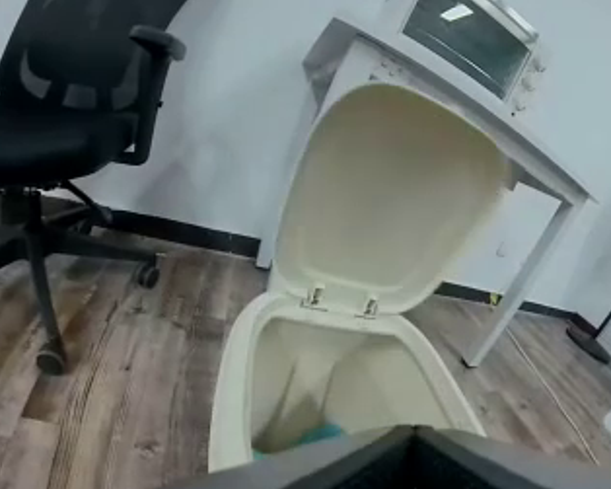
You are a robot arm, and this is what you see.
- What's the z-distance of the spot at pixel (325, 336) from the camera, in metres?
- Somewhere near 0.344 metres.
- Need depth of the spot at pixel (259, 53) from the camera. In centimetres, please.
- About 94.3 centimetres.
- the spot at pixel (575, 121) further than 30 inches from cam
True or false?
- True
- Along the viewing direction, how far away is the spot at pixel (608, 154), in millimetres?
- I'd estimate 1164 millimetres.
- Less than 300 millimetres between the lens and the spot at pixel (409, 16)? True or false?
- False
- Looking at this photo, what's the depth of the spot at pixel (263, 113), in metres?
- About 1.026 metres.
